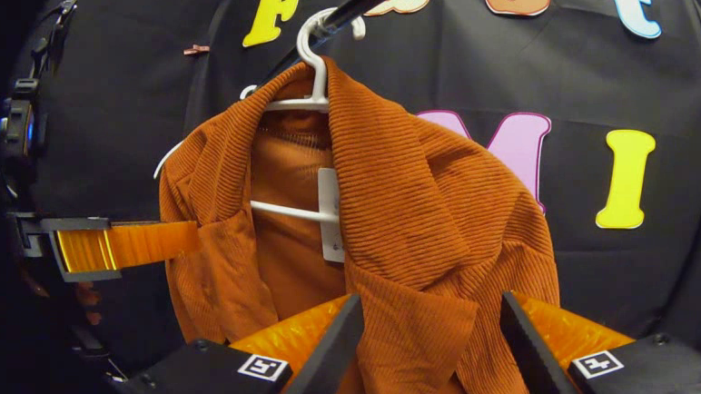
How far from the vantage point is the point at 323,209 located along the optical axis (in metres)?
0.237

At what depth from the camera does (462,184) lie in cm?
18.7

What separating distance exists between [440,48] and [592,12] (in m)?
0.477

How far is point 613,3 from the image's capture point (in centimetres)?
37.2

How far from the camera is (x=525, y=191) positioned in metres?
0.173

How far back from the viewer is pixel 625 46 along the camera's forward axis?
0.394 m

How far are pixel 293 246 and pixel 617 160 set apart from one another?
70.3cm

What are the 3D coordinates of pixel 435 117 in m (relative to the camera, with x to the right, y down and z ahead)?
(0.199, -0.216, 0.648)

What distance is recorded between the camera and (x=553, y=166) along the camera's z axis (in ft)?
1.760

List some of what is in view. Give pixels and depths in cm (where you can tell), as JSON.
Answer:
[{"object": "white hanger", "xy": [320, 87]}, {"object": "rust-orange ribbed jacket", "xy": [409, 231], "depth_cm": 18.2}]

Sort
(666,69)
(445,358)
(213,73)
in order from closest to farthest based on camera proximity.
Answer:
(445,358) < (666,69) < (213,73)

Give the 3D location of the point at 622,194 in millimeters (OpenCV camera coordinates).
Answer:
(628, 17, 460)

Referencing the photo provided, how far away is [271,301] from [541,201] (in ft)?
1.974

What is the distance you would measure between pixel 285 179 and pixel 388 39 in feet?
2.110

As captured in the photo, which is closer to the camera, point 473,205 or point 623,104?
point 473,205

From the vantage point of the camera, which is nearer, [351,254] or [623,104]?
[351,254]

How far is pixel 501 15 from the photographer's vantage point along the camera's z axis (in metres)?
0.537

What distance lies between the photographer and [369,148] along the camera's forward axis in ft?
0.618
